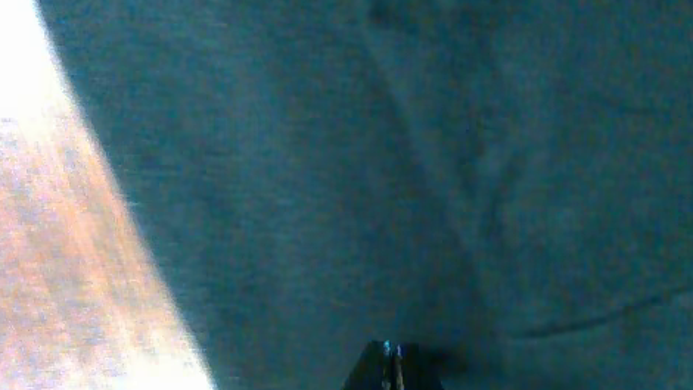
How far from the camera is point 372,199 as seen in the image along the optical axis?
0.104 metres

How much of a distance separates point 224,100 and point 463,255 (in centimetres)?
6.1

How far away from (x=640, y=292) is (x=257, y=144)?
92 mm

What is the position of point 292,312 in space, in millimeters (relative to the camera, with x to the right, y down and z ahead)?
(-12, 26, 107)

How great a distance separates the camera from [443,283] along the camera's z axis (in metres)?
0.105

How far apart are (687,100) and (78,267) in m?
0.139

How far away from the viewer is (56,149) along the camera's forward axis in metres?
0.109

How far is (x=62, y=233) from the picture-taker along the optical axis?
0.111 m

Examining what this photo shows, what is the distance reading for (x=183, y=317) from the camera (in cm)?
11.0

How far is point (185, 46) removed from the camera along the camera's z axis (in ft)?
0.339

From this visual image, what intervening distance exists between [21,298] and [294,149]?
2.75 inches

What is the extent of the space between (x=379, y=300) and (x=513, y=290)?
0.030 meters

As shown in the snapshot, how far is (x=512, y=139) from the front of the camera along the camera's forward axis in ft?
0.332

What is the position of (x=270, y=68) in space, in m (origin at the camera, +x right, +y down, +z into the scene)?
(-0.016, -0.027, 0.103)

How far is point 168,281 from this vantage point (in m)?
0.109

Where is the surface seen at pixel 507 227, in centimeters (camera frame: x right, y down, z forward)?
(3.6, 0.7, 10.3)

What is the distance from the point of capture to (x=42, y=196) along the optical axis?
110mm

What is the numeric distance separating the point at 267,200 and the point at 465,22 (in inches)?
2.23
